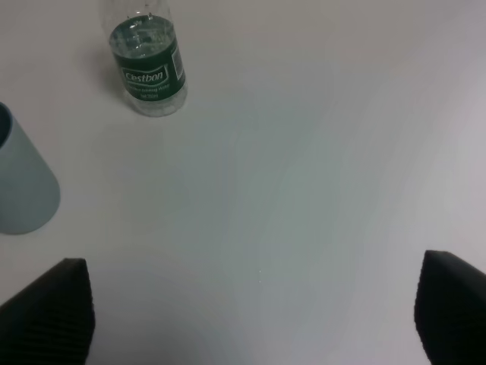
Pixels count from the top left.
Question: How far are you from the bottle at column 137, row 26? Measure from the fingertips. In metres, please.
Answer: approximately 0.302 metres

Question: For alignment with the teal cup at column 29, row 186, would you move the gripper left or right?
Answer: left

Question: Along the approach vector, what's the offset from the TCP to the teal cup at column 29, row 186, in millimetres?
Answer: approximately 214 millimetres

